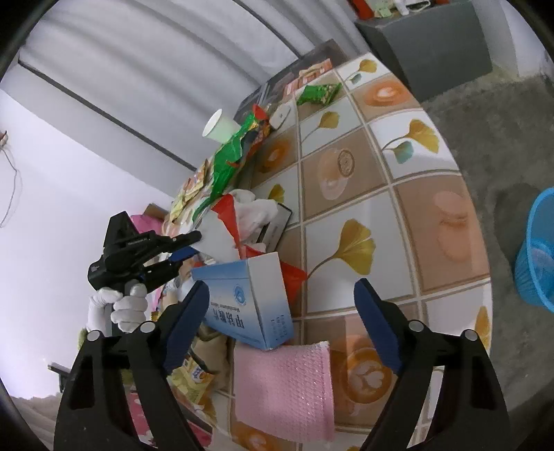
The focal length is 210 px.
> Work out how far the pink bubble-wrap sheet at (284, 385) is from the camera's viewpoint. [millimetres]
121
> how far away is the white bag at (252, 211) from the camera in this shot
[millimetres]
227
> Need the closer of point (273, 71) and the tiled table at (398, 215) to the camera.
tiled table at (398, 215)
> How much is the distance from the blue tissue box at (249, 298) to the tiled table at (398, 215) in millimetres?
131
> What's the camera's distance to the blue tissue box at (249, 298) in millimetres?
143
